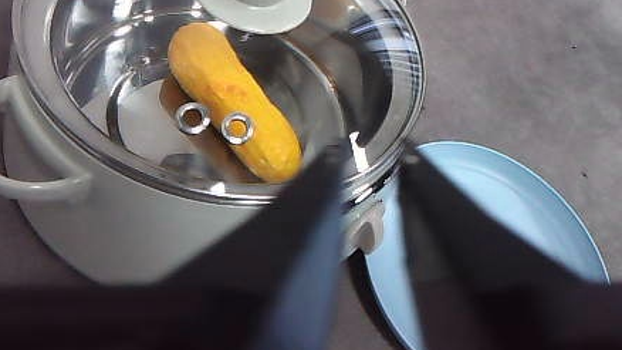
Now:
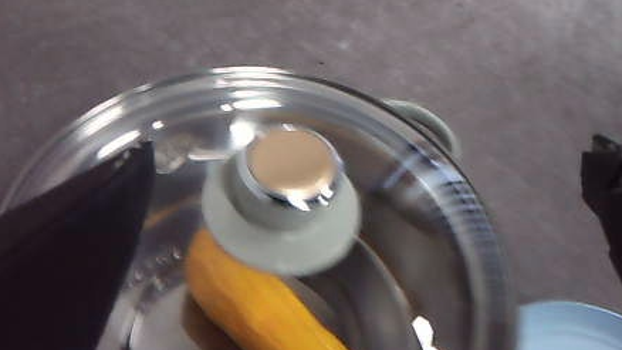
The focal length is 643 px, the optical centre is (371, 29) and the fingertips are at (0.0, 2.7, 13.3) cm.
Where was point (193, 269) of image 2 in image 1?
[176, 49]
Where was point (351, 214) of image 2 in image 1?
[305, 5]
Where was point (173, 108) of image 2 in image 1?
out of view
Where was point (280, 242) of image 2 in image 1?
[245, 10]
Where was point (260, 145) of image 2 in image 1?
out of view
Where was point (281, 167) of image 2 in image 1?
out of view
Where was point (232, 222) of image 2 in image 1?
out of view
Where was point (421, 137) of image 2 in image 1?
out of view
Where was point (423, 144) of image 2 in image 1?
out of view
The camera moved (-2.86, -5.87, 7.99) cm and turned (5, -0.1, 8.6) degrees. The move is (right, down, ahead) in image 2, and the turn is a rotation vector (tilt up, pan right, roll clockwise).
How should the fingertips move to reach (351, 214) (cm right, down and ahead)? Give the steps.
Match in image 1: (305, 5)
Lens distortion: small
Without the rotation = (305, 5) rotated by (-5, 0.1, -8.6) degrees = (307, 71)
Shift in y = 71 - 214 = -143 px
Pixels from centre = 71 - 29 = 42 px
Depth = (focal length · move down - pixels from centre · move ahead) / shift = (643 · (-5.87) - 42 · 7.99) / (-143) = (-3774.41 - 335.58) / (-143) = -4109.99 / (-143) = 28.7 cm
Right of the camera = (x - centre x) · depth / focal length = (351 - 371) · 28.7 / 643 = -0.9 cm
Down from the camera = (y - centre y) · depth / focal length = (214 - 29) · 28.7 / 643 = 8.3 cm
From the fingertips = (right, down, depth) - fingertips = (-0.9, 8.3, 28.7) - (0.0, 2.7, 13.3) = (-0.9, 5.6, 15.4) cm
Between the fingers? no
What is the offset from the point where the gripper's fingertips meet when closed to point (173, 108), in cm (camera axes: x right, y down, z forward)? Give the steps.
Match in image 1: out of view, so can't triangulate
Depth by eye ≈ 36.9 cm
Right of the camera = (x - centre x) · depth / focal length = (173 - 371) · 36.9 / 643 = -11.4 cm
Down from the camera = (y - centre y) · depth / focal length = (108 - 29) · 36.9 / 643 = 4.5 cm
From the fingertips = (right, down, depth) - fingertips = (-11.4, 4.5, 36.9) - (0.0, 2.7, 13.3) = (-11.4, 1.8, 23.6) cm
Between the fingers? no
